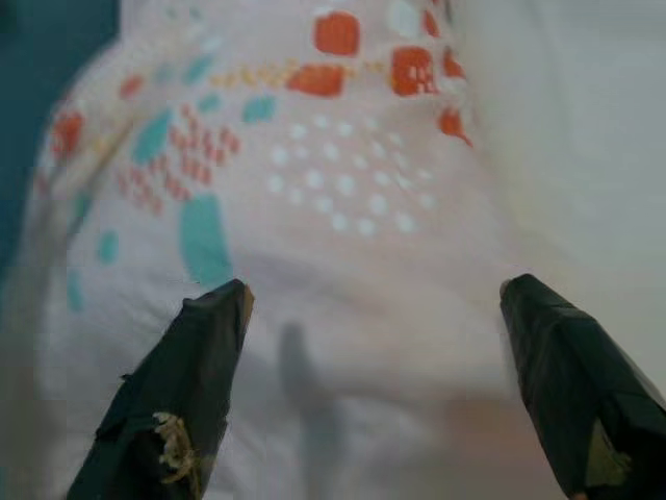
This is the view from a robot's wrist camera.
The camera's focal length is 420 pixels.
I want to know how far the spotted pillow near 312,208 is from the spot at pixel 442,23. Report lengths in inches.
Best guess: 6.8 inches.

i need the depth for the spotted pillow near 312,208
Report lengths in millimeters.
Roughly 163 millimeters.

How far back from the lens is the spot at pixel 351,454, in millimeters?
The camera is 155 millimeters from the spot at pixel 351,454.

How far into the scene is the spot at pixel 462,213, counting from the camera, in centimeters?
Estimated at 18.1 centimeters.

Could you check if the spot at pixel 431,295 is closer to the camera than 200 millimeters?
yes

